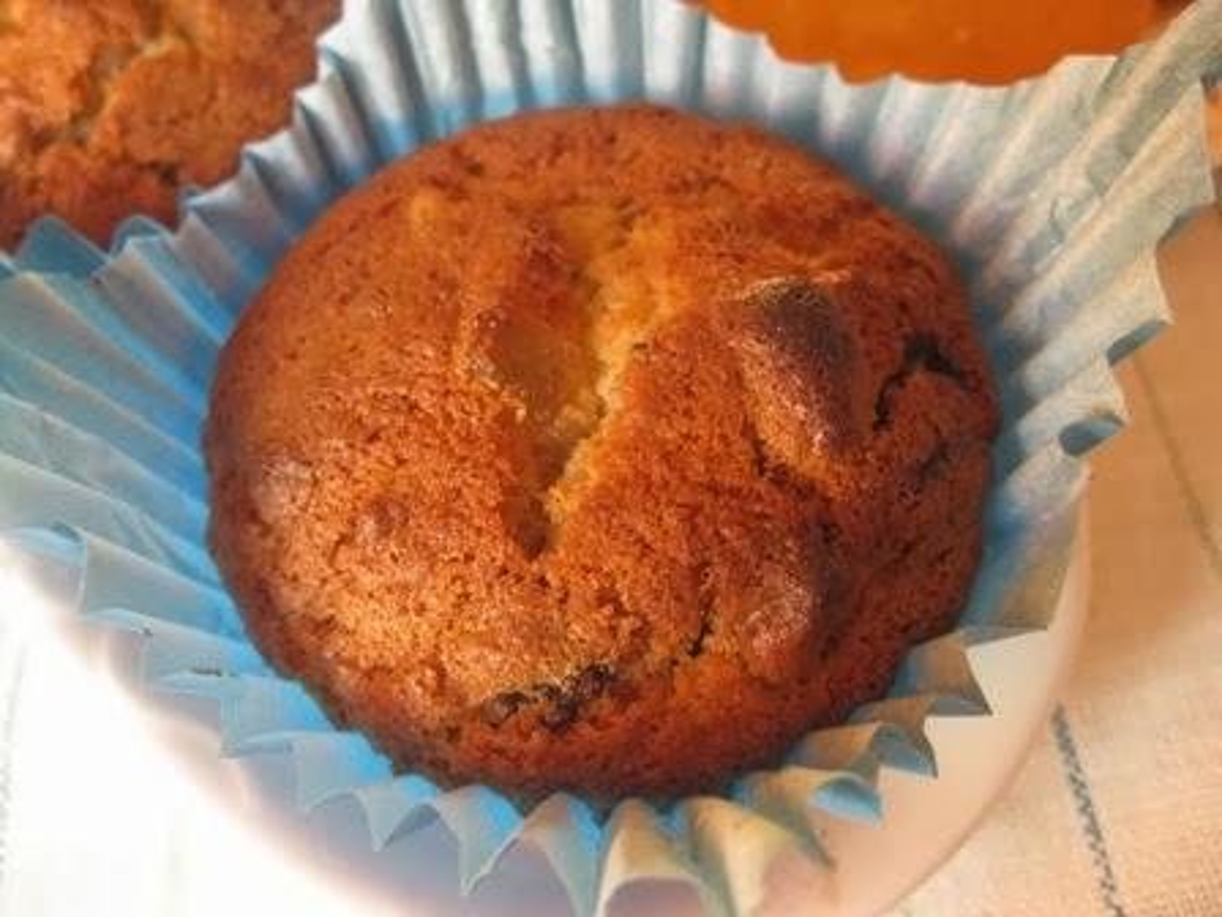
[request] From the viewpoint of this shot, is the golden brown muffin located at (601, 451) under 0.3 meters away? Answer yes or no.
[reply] yes
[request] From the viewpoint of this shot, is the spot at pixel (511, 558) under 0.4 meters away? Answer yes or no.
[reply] yes
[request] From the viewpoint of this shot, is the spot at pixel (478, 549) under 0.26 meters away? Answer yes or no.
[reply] yes
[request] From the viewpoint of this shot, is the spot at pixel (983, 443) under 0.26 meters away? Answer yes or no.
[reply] yes
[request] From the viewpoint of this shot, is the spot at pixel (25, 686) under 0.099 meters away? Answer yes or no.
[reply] no
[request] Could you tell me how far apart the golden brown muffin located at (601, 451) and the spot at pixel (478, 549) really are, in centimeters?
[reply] around 1.4 centimeters
